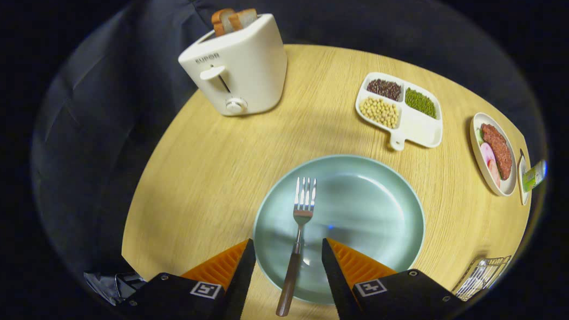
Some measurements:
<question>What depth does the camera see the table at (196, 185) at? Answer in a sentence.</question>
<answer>The table at (196, 185) lies at roughly 28.6 cm from the camera.</answer>
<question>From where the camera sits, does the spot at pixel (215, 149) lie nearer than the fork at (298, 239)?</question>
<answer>no</answer>
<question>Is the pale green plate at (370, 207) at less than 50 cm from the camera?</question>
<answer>yes</answer>
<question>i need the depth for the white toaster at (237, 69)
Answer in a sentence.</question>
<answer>The distance from the camera to the white toaster at (237, 69) is 20.1 cm.</answer>
